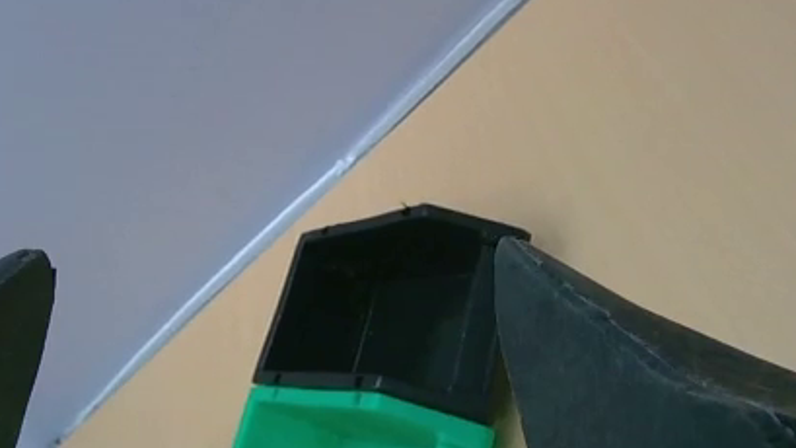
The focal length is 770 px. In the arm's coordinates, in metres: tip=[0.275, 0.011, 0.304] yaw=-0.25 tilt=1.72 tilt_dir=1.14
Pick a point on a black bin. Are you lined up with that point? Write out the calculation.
Black bin: at (386, 297)
Going straight down, the gripper lands: below the image
Gap right in the image ≈ -0.208 m
Gap up in the image ≈ 0.297 m
Image right, in the arm's axes = (cos(yaw), sin(yaw)) = (cos(-0.25), sin(-0.25)) = (0.969, -0.247)
Image up, in the arm's axes = (-sin(yaw), cos(yaw)) = (0.247, 0.969)
Move = gap right · image right + gap up · image up = -0.208 · (0.969, -0.247) + 0.297 · (0.247, 0.969) = (-0.128, 0.339) m
Goal = tip + move = (0.275, 0.011) + (-0.128, 0.339) = (0.147, 0.350) m
Length of the move = √((-0.128)² + 0.339²) = 0.362 m
Lined up (within 0.02 m)? 0.362 ≥ 0.02, so no
